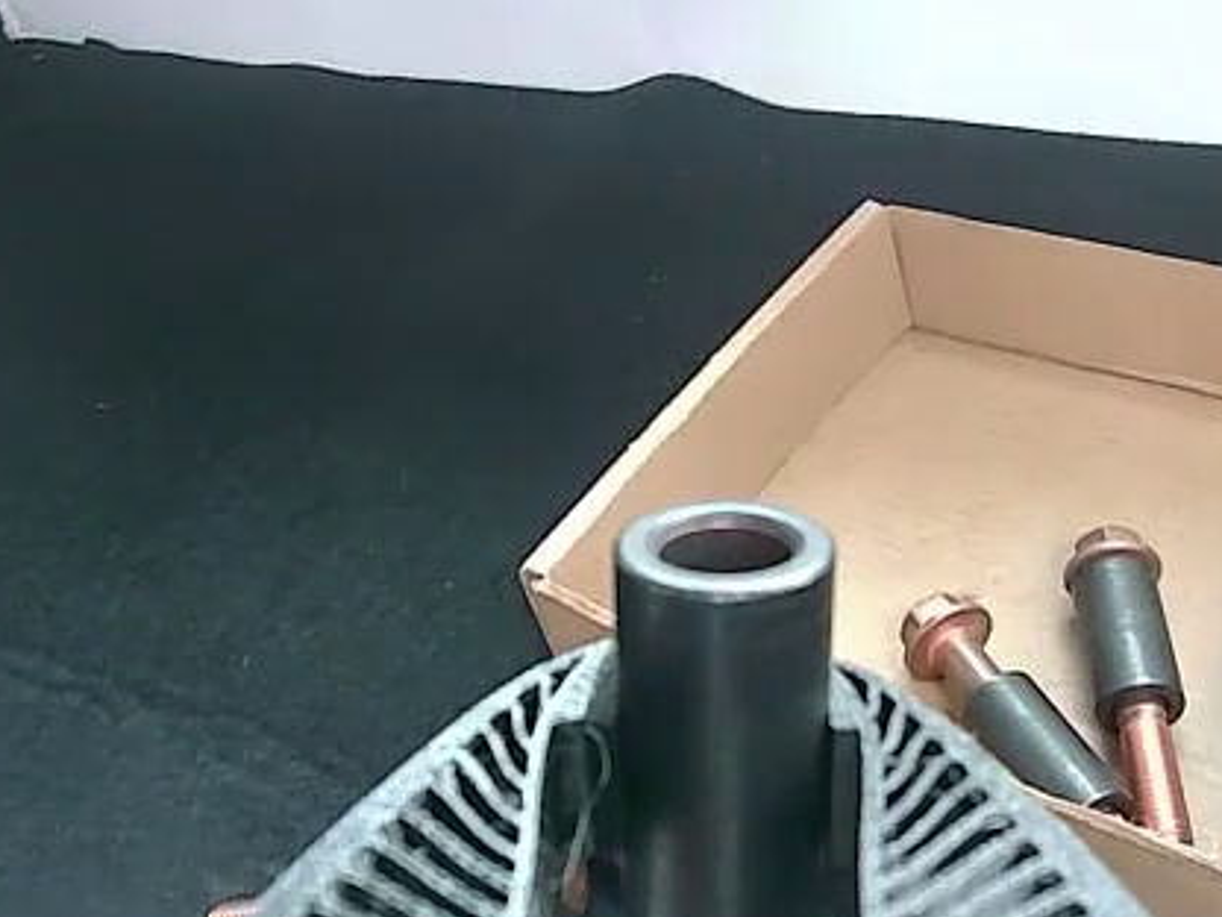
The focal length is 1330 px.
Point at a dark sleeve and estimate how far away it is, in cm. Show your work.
Location: (724, 745)
Edges: (615, 731), (830, 734)
Size in pixels = √((830 - 615)² + (734 - 731)²) = 215 px
Real size ≈ 1.9 cm
Distance = focal length · real size / size in pixels = 1330 · 1.9 / 215 = 11.8 cm
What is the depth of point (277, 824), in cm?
30.1
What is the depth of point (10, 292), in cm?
48.7
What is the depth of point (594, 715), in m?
0.119
